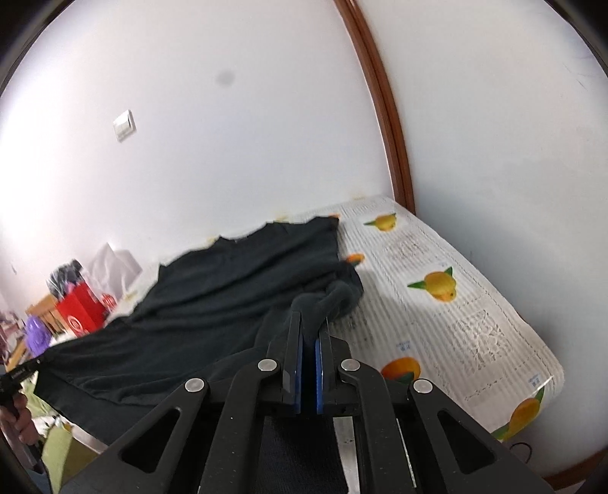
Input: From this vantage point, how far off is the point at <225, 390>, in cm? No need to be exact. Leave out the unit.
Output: 7
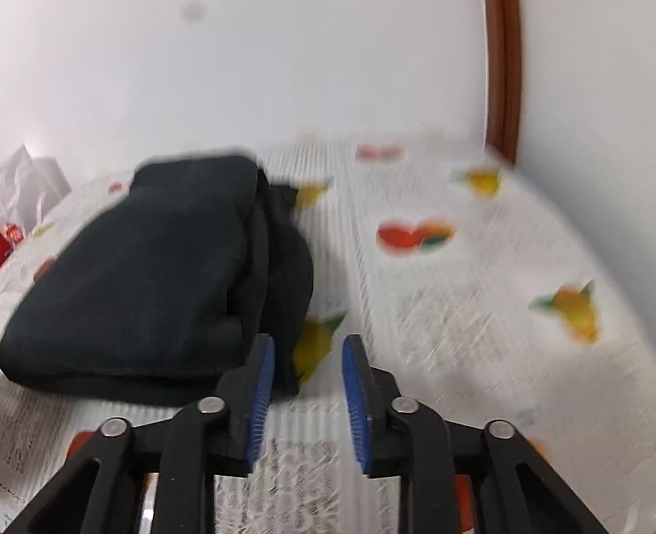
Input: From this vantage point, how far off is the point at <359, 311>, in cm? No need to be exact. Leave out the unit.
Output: 25
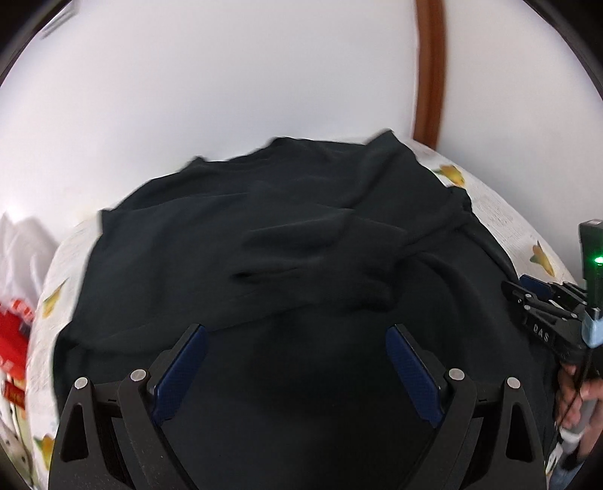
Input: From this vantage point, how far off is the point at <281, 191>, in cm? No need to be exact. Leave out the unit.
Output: 28
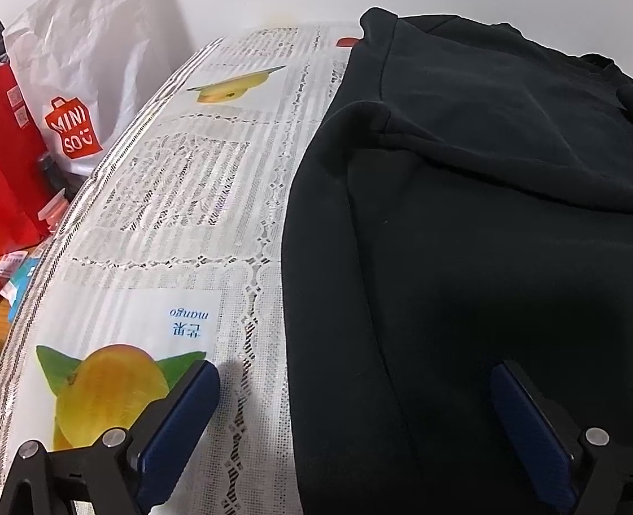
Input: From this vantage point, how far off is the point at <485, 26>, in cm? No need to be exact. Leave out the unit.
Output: 29
